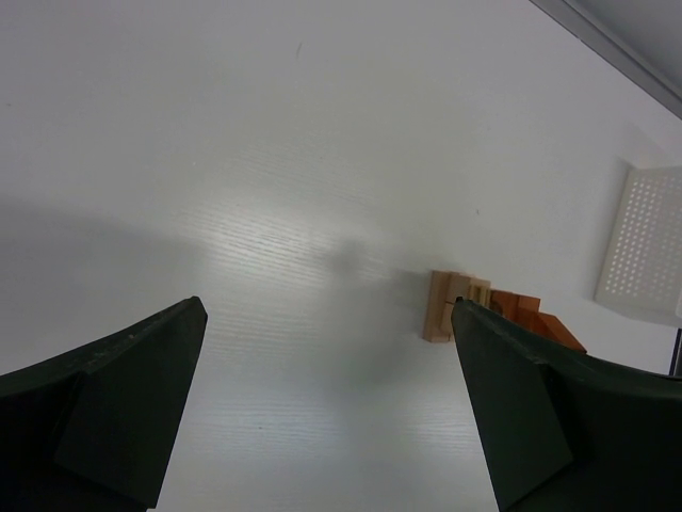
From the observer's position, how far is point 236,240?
342 millimetres

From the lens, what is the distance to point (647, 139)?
61.9 cm

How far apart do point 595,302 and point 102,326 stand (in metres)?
0.604

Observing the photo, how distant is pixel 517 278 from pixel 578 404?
0.470 meters

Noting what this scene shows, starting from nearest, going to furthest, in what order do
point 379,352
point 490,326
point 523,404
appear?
point 523,404 → point 490,326 → point 379,352

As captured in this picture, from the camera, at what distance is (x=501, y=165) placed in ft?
1.572

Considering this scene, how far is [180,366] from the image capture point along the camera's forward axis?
0.128m

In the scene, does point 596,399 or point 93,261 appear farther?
point 93,261

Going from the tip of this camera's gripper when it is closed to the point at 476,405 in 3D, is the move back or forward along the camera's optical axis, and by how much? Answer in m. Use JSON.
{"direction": "back", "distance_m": 0.026}

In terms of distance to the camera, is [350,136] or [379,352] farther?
[379,352]

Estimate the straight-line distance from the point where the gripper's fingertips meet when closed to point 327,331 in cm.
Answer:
24.5

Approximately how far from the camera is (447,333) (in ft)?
1.435

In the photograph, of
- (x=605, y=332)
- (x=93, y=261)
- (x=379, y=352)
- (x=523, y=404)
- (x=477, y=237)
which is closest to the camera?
(x=523, y=404)

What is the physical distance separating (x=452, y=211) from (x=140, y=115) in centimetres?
30.8

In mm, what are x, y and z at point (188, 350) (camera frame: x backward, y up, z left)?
(-134, -30, 51)

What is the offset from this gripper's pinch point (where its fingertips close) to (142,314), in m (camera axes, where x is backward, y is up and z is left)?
(-0.163, -0.025, 0.146)

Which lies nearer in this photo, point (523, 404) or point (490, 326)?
point (523, 404)

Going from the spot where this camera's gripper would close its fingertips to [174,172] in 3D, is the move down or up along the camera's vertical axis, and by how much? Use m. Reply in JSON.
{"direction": "up", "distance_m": 0.082}

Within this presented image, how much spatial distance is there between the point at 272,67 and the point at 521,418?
1.092ft

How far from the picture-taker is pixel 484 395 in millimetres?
116

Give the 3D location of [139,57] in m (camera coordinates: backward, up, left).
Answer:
(-0.298, 0.144, 0.148)

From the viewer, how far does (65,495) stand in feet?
0.254

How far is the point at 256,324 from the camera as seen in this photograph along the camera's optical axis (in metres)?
0.356

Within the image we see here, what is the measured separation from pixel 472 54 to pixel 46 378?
48.0cm

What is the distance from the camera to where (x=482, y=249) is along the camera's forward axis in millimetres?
475

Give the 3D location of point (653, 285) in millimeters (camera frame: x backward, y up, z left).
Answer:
(-528, -37, -395)

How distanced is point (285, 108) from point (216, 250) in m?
0.132
